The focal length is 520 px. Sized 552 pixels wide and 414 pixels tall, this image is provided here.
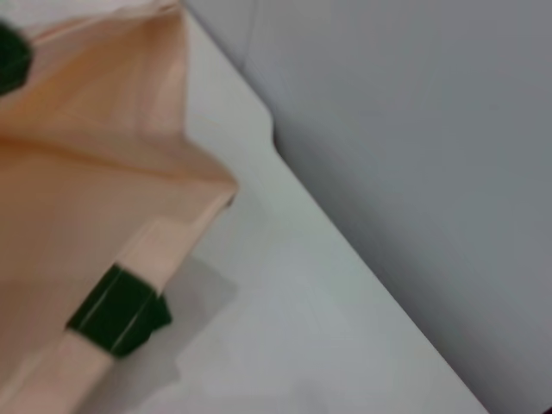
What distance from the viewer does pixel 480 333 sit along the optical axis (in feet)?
1.325

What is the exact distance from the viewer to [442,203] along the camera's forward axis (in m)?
0.390

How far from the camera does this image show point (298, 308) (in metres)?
0.379

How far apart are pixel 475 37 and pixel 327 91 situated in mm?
154

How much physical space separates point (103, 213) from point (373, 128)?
0.218 meters

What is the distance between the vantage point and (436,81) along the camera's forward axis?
359 mm

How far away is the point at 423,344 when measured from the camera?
380 millimetres

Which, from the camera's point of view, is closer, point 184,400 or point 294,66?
point 184,400

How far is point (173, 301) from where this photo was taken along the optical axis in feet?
1.178

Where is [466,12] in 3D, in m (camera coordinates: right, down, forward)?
(0.114, -0.121, 0.326)

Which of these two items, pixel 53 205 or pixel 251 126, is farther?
pixel 251 126

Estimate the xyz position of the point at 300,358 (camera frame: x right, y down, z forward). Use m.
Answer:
(0.013, 0.102, 0.355)

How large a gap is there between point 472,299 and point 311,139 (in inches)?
7.99

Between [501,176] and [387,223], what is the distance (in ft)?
0.406

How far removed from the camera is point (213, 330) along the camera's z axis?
352 mm

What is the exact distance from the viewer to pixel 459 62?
0.340 meters

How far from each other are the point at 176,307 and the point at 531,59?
0.269 m

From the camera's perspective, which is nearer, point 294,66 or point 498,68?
point 498,68

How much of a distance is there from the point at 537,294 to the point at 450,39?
0.580ft

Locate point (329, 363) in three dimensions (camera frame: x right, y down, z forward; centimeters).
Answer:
(3.3, 10.6, 35.7)

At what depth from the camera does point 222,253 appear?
0.396m
